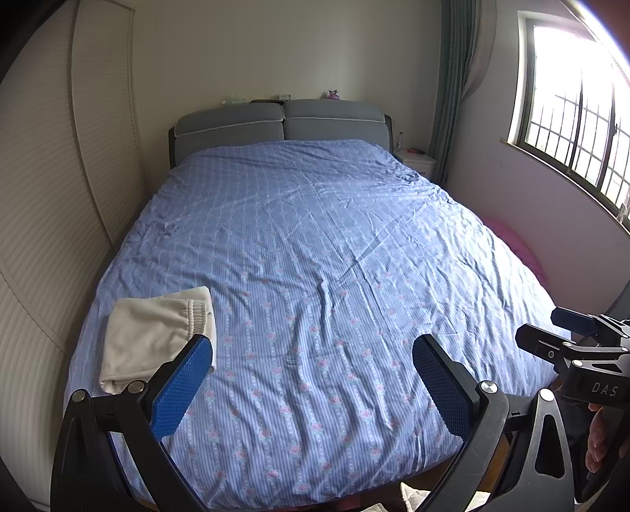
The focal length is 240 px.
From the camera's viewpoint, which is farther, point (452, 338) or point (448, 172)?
point (448, 172)

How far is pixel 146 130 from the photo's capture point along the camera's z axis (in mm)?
1602

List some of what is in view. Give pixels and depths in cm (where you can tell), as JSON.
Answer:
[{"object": "blue bed", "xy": [335, 244], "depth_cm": 79.8}, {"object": "grey headboard", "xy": [279, 121], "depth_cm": 168.4}, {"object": "louvred wardrobe", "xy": [43, 205]}]

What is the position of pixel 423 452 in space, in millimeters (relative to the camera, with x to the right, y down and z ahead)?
(239, 399, 366)

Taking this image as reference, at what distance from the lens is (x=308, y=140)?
5.622 feet

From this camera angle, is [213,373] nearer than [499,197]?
Yes

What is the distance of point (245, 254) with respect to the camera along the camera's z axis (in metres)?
0.752

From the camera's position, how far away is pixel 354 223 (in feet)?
2.957

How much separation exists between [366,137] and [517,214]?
1.398m

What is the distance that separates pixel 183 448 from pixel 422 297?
2.344ft

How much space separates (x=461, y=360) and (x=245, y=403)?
524 mm

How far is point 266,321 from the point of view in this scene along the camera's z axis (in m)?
0.572

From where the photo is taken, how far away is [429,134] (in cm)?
213.9

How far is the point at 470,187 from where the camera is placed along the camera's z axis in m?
1.795

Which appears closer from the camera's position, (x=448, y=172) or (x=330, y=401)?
(x=330, y=401)

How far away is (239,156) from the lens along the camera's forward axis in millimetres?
1441

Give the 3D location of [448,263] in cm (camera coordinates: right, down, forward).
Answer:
(47.5, -1.4, 74.9)

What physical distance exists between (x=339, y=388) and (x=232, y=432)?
242 mm
